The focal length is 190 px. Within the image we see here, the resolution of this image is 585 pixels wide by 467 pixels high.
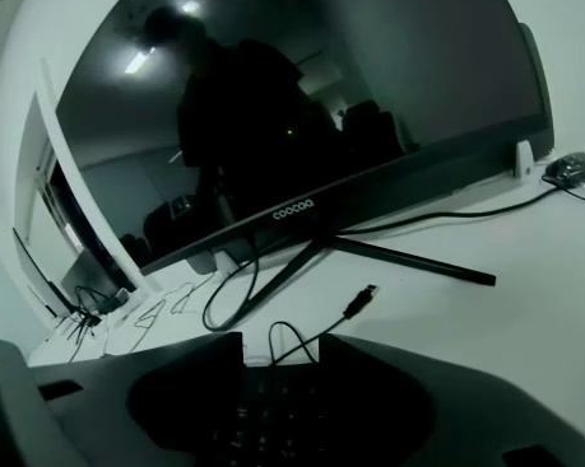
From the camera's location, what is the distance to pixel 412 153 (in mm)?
154

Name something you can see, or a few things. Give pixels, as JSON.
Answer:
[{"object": "loose cable plug", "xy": [361, 300]}, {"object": "mouse", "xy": [570, 168]}]

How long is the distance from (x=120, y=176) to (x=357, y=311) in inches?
13.66

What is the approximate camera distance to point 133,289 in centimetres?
59.4

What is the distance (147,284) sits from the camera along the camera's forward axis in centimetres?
60.1

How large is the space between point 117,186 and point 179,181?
124 mm

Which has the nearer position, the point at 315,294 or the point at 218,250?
the point at 315,294

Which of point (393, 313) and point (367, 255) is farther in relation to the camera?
point (367, 255)

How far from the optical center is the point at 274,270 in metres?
0.324

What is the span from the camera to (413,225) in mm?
252

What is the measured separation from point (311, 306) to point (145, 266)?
0.286 meters

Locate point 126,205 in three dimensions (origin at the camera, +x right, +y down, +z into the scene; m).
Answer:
(-0.247, -0.045, 0.232)

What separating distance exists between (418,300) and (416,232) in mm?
113

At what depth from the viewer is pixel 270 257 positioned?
0.363m

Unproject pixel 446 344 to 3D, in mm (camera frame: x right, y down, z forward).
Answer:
(119, 83, 115)

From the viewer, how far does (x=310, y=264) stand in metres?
0.289

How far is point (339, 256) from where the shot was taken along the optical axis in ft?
0.894

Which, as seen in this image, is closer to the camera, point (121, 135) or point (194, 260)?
point (121, 135)
